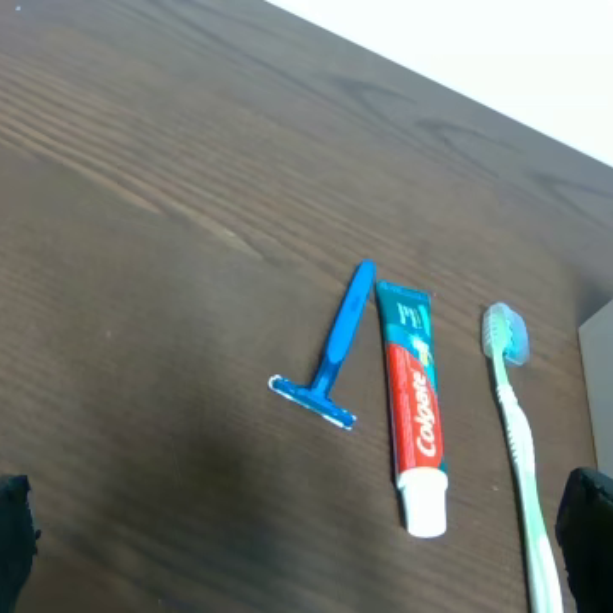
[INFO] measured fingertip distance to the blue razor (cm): 17
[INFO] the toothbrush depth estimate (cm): 32
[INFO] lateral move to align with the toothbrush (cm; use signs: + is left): -13
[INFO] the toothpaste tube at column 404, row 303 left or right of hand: right
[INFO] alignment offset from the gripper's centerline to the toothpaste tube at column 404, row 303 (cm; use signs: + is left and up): -7, -7
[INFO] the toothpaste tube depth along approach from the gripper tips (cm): 22
